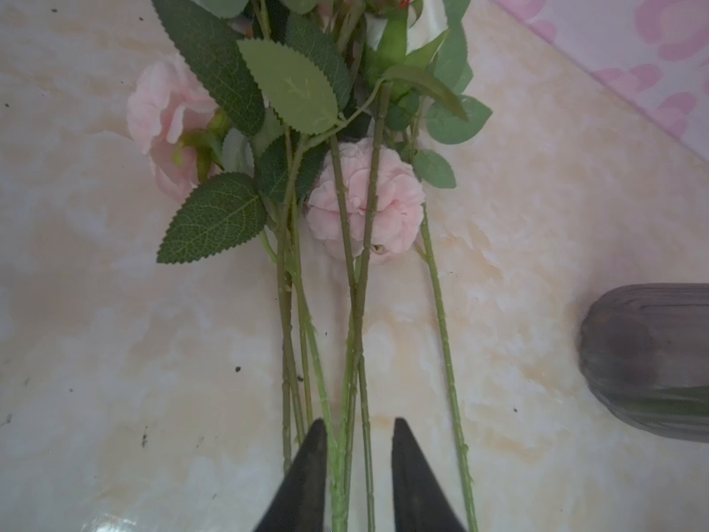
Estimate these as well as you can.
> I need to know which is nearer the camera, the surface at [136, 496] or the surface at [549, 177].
the surface at [136, 496]
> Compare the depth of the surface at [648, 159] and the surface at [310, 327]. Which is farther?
the surface at [648, 159]
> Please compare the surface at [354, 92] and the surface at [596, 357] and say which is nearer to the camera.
the surface at [354, 92]
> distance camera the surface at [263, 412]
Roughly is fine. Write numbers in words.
seventeen centimetres
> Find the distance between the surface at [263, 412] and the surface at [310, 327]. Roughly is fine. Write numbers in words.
five centimetres
